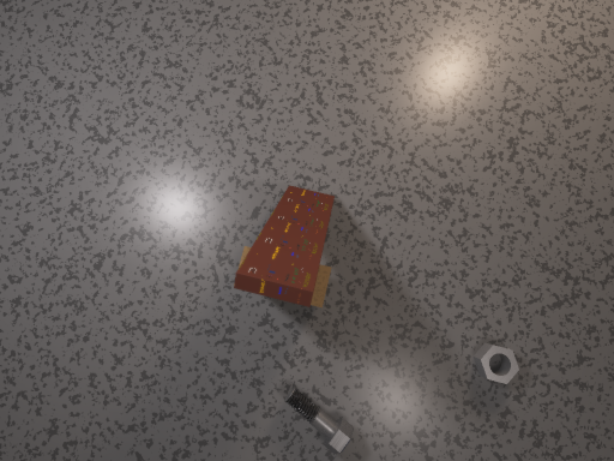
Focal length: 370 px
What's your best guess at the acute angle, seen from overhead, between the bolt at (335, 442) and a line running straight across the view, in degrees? Approx. 38°.
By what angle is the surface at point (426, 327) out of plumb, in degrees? Approx. 90°.
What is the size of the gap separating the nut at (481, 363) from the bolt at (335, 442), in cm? Approx. 16.1 centimetres.
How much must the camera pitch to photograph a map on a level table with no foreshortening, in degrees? Approx. 10°.
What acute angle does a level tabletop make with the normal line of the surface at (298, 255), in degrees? Approx. 35°.
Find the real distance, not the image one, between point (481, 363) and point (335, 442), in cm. Approx. 18.7 centimetres.
